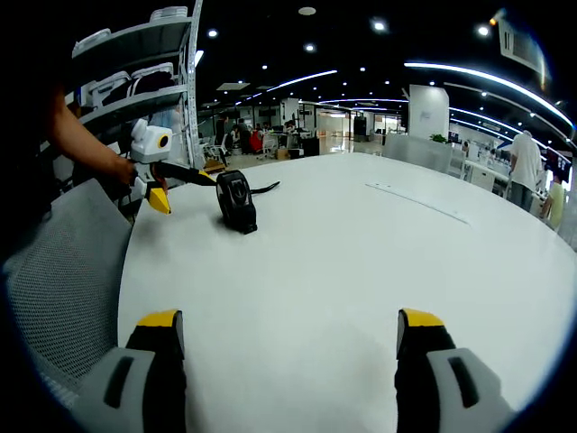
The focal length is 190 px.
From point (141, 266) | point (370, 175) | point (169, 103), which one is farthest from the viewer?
point (169, 103)

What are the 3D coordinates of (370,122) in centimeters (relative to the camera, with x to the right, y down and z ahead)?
(244.4, -316.7, 505.7)

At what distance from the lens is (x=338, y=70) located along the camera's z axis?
3668mm

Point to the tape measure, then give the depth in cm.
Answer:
(236, 199), 28.7 cm

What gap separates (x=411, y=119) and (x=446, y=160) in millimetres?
4298

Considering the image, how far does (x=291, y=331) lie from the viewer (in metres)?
0.148

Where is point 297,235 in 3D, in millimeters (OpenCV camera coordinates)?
(7, 20, 285)

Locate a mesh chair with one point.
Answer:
(63, 262)

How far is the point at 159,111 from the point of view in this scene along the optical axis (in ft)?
3.461

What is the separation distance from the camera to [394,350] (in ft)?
0.389

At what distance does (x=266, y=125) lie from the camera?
16.853 feet

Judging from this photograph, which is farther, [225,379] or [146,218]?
[146,218]

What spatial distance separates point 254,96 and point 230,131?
1.434 m

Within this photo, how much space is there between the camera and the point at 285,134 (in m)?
4.452

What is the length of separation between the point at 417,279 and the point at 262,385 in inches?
7.93

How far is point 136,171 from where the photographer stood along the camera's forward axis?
232 mm

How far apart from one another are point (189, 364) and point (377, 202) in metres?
0.425

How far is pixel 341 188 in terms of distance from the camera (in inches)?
18.83

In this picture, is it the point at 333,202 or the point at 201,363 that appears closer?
the point at 201,363
